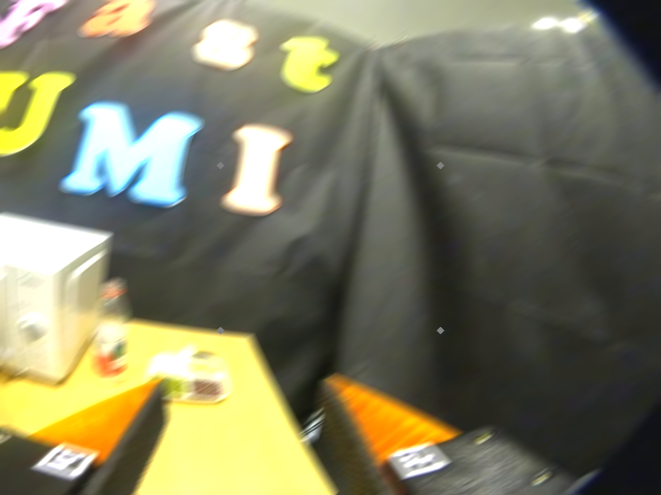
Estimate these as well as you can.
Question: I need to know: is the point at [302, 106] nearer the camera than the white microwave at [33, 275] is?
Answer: No.

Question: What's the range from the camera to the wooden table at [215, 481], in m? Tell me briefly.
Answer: Estimated at 0.272 m.

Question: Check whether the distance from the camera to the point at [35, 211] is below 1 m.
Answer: Yes.

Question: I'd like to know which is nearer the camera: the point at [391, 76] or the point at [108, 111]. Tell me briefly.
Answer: The point at [108, 111].

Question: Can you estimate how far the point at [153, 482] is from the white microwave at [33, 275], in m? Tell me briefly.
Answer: Roughly 0.355 m.

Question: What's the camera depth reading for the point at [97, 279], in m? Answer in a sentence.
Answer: The point at [97, 279] sits about 0.480 m away.

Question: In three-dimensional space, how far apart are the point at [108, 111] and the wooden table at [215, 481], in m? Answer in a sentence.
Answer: It's about 0.990 m.

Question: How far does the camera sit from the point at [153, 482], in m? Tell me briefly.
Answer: Estimated at 0.222 m.

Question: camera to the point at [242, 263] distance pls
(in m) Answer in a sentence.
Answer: That's 0.844 m.

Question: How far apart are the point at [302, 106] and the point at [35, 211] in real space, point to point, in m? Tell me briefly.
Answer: ~0.888 m

